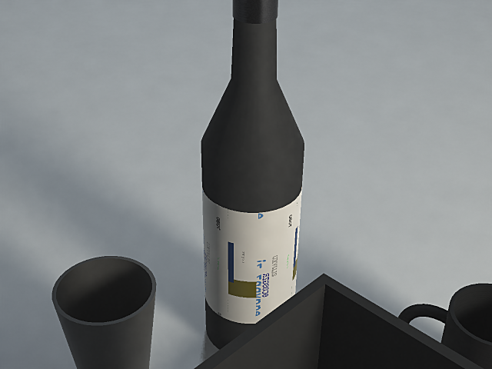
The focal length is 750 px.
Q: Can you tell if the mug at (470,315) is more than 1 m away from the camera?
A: No
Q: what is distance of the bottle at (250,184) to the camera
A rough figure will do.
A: 0.52 m
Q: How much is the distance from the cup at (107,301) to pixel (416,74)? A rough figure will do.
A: 0.64 m
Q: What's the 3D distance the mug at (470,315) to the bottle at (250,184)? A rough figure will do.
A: 0.21 m
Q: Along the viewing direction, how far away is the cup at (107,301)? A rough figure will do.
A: 0.60 m
